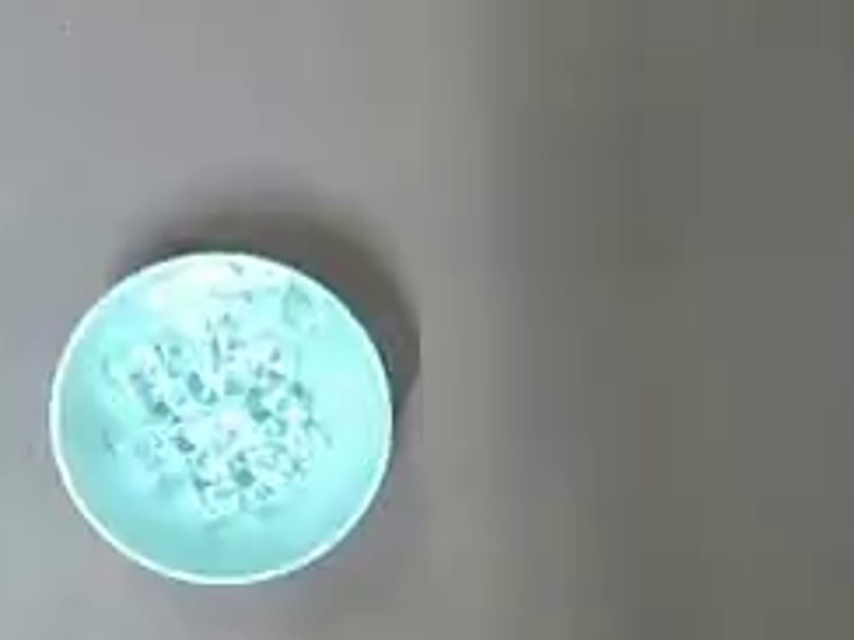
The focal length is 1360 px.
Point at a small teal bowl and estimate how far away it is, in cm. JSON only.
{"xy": [218, 382], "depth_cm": 57.1}
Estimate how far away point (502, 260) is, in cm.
58.0
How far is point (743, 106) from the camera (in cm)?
57.1
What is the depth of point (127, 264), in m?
0.576
